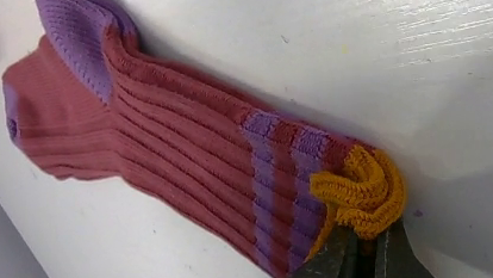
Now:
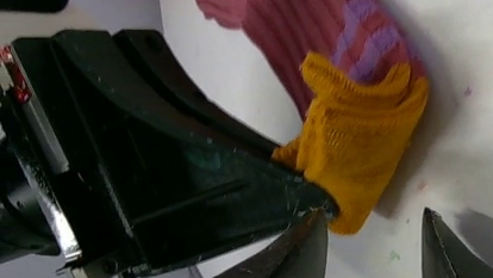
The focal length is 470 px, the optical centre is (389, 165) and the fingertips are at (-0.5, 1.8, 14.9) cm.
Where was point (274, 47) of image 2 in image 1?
[173, 192]
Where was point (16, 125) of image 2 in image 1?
out of view
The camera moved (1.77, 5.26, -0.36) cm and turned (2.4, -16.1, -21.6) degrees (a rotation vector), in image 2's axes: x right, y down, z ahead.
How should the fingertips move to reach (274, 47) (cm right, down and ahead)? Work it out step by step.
In image 1: (173, 192)
Lens distortion: small
With the camera's turn undone = (173, 192) rotated by (-2.4, 16.1, 21.6) degrees = (317, 157)
Disparity in y = 157 - 47 = 110 px
Pixels from centre = 157 - 165 = -8 px
Depth = (focal length · move down - pixels from centre · move ahead) / disparity = (470 · 5.26 - (-8) · (-0.36)) / 110 = (2472.2 - 2.88) / 110 = 2469.32 / 110 = 22.4 cm
Right of the camera = (x - centre x) · depth / focal length = (274 - 389) · 22.4 / 470 = -5.5 cm
Down from the camera = (y - centre y) · depth / focal length = (47 - 165) · 22.4 / 470 = -5.6 cm
Offset = (right, down, depth) - fingertips = (-5.5, -5.6, 22.4) - (-0.5, 1.8, 14.9) = (-5.0, -7.4, 7.5) cm
Between the fingers? no
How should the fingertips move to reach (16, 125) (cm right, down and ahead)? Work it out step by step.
In image 1: out of view, so can't triangulate
Depth ≈ 17.2 cm
Right of the camera ≈ -13.9 cm
Down from the camera ≈ -1.5 cm
Offset = (right, down, depth) - fingertips = (-13.9, -1.5, 17.2) - (-0.5, 1.8, 14.9) = (-13.4, -3.3, 2.3) cm
Between the fingers? no
